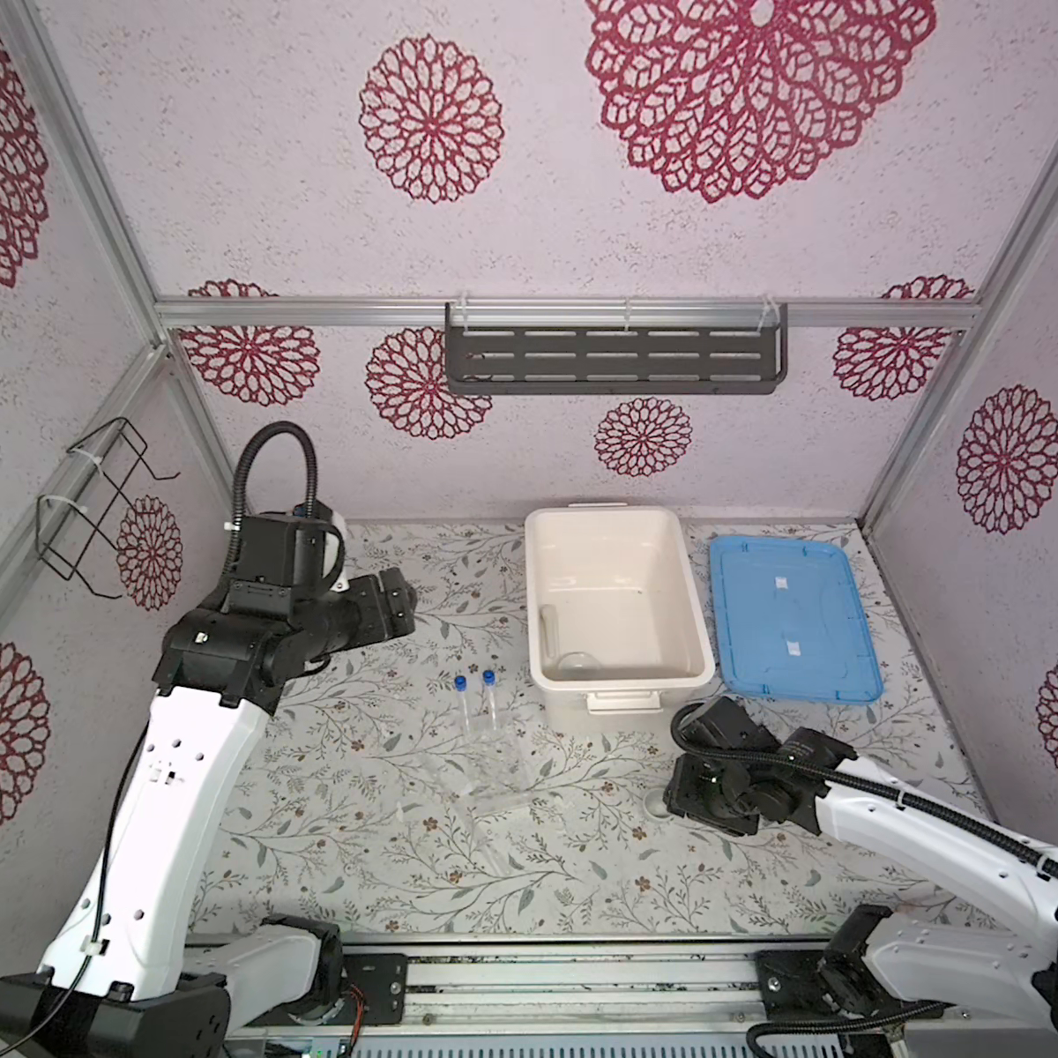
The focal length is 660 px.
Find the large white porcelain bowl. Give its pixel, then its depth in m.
(577, 664), 1.019 m
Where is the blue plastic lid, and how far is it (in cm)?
(793, 622), 109.9 cm
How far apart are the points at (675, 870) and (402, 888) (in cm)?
35.0
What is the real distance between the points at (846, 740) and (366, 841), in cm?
69.7
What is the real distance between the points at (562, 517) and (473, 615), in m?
0.230
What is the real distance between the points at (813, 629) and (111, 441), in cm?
105.5
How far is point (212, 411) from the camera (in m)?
1.085
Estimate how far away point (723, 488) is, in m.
1.242
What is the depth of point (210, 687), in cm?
44.2
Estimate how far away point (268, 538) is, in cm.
50.3
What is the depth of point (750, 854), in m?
0.859
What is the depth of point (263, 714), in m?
0.470
